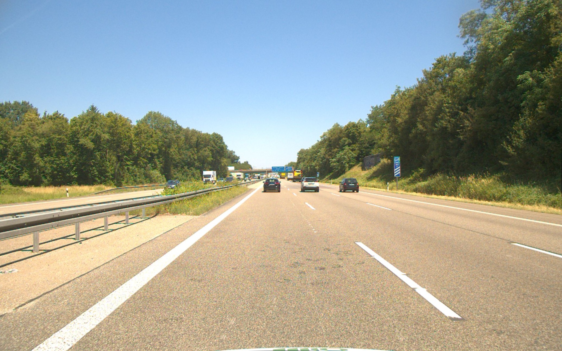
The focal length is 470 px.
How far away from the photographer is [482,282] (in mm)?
6962

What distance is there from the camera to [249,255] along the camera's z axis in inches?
365

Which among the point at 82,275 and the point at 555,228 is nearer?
the point at 82,275

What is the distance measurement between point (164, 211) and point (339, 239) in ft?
30.9

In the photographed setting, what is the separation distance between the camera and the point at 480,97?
4448 cm

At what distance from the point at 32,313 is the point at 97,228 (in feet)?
30.3

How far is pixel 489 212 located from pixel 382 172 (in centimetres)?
5917

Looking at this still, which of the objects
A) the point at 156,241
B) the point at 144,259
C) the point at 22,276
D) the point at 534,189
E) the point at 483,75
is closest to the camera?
the point at 22,276

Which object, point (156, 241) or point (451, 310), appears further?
point (156, 241)

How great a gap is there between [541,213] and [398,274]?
53.9ft

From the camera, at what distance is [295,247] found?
33.9 ft

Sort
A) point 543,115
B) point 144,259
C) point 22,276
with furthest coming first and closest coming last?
1. point 543,115
2. point 144,259
3. point 22,276

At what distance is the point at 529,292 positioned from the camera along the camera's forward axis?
637 centimetres

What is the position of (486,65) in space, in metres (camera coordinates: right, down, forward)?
(20.18, -10.27, 47.51)

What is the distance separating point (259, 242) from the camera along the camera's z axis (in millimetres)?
11099

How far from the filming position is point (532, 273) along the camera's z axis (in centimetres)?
770

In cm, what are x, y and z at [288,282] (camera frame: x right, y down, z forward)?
(5, 153, 688)

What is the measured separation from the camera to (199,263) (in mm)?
8281

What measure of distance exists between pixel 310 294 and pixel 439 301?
163cm

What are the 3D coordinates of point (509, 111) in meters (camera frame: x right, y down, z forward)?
(17.28, -4.55, 36.52)

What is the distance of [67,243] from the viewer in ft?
35.7

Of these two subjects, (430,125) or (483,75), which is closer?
(483,75)

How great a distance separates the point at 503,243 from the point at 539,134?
78.9 ft
